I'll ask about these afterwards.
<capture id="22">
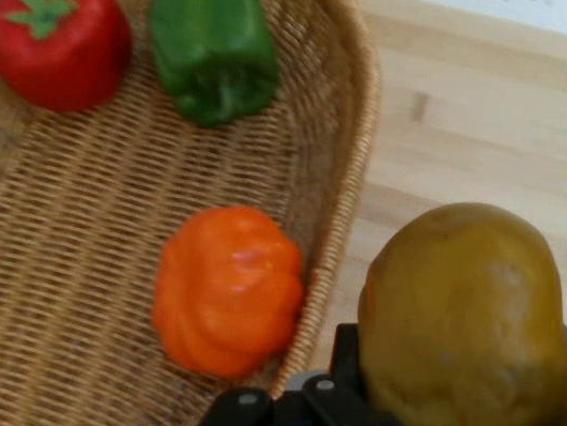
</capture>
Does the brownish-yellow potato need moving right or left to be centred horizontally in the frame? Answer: left
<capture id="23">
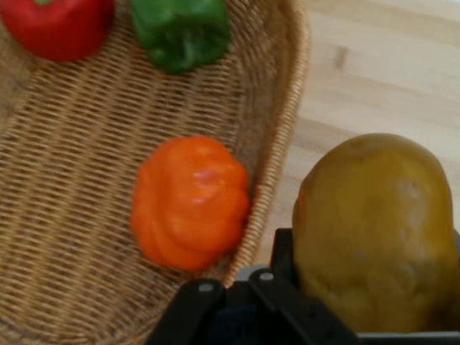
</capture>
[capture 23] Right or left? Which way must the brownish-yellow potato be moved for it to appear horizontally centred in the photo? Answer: left
